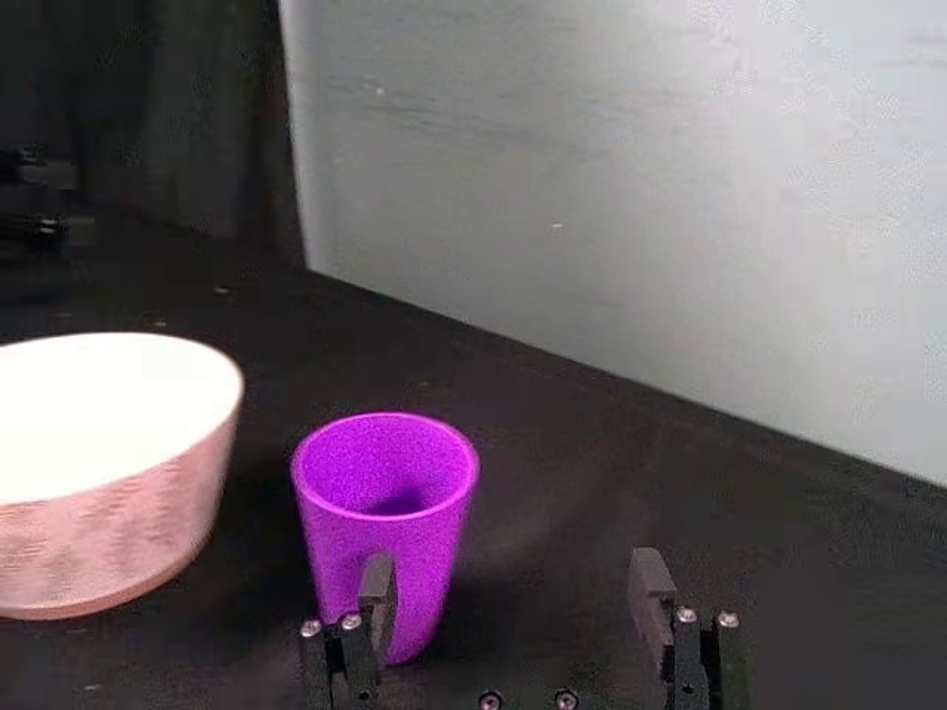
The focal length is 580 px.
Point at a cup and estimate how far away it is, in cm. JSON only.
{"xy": [382, 479], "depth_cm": 25.4}
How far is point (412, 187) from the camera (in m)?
0.909
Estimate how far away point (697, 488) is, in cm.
35.2
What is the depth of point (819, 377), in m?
0.680
